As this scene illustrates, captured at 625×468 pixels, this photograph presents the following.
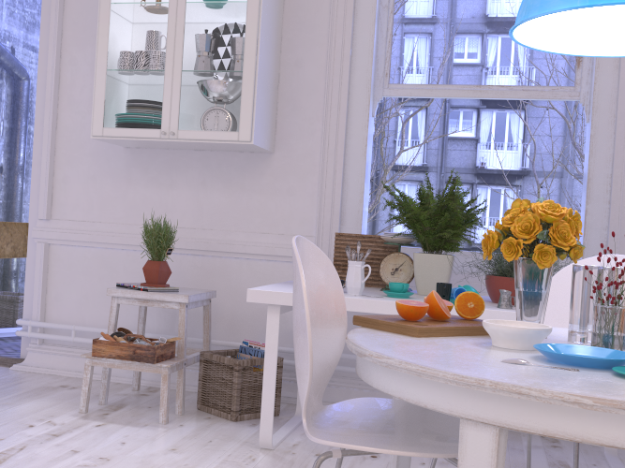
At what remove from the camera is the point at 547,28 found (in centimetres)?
242

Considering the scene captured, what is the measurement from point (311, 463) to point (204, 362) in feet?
3.01

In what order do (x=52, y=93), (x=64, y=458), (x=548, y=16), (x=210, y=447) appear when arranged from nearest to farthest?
(x=548, y=16)
(x=64, y=458)
(x=210, y=447)
(x=52, y=93)

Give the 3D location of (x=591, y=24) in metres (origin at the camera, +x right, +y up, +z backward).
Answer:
(0.80, 0.60, -2.45)

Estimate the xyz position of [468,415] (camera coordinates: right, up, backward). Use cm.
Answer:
(26, -31, -143)

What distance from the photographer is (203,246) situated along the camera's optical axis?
4.22 meters

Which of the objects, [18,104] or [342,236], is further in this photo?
[18,104]

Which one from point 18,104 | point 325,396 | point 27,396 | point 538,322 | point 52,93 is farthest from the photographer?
point 18,104

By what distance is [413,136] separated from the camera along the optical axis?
24.2 ft

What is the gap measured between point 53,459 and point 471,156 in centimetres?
519

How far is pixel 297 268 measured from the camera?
1.71 m

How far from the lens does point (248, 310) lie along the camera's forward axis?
420 centimetres

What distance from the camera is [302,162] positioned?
4.15 metres

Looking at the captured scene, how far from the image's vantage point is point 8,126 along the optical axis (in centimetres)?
532

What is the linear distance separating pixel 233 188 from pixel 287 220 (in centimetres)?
32

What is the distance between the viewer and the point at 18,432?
314 centimetres

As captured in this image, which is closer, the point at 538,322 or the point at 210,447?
the point at 538,322

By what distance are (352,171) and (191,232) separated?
0.88 meters

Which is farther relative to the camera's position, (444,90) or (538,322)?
(444,90)

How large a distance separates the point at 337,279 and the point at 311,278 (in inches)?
4.8

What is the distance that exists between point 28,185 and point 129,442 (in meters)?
2.85

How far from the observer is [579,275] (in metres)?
2.03

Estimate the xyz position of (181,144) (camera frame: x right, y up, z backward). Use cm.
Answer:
(-64, 44, -402)
